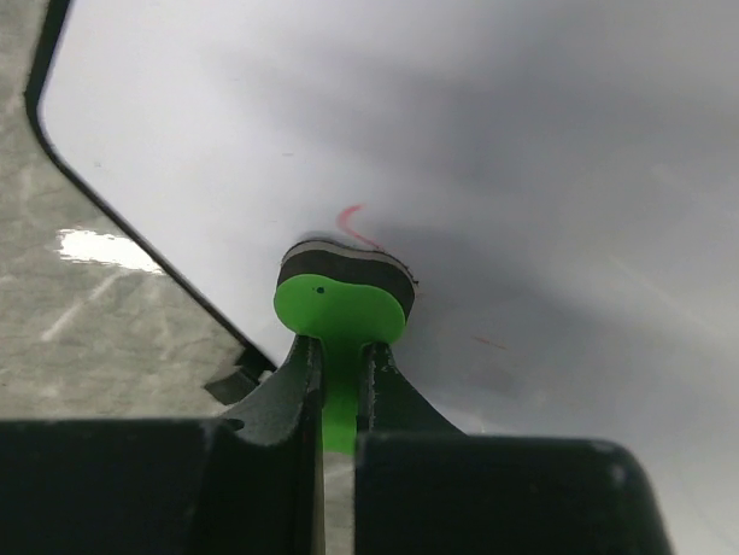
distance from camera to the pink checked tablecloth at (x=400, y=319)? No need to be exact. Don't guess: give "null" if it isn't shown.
null

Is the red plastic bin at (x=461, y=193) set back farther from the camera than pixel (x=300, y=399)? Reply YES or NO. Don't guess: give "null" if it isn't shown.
null

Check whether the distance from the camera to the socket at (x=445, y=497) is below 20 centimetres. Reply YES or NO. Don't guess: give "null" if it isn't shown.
null

